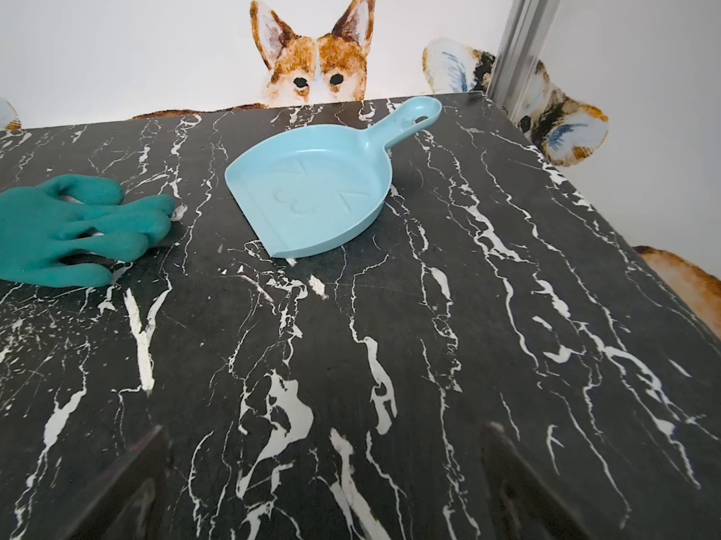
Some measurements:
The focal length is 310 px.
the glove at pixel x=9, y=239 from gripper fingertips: 28 centimetres
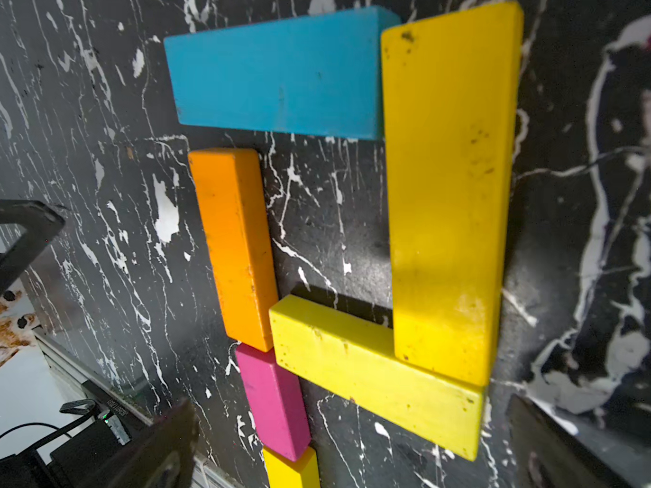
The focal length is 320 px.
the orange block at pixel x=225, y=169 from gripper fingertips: 10 centimetres
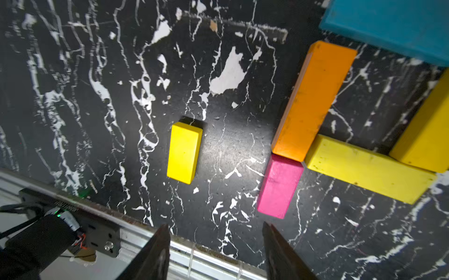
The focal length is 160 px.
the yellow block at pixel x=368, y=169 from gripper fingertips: 14 centimetres
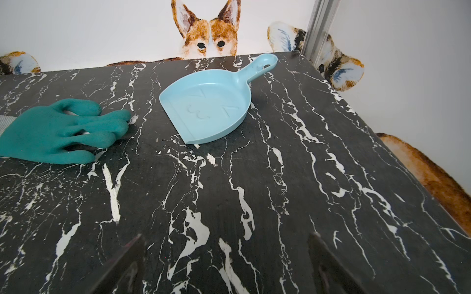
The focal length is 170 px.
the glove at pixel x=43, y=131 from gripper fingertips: 28 centimetres
